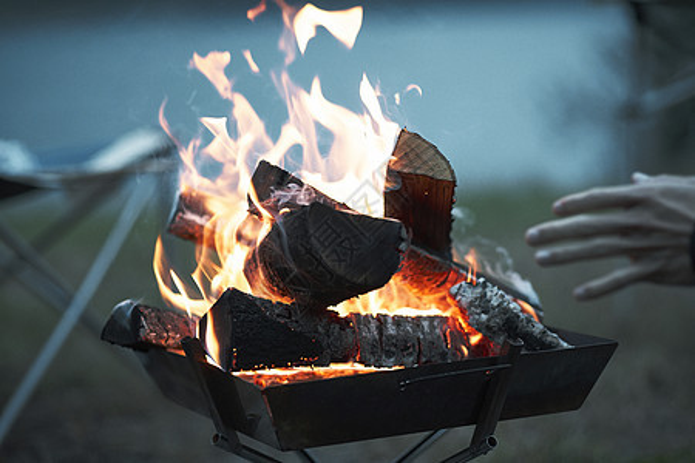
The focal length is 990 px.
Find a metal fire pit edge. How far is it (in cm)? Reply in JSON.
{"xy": [385, 394], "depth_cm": 91.2}
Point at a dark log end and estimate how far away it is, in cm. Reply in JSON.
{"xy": [325, 255], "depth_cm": 93.3}
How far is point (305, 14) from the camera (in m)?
1.125
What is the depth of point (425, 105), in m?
1.079
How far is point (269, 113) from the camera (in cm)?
111.4
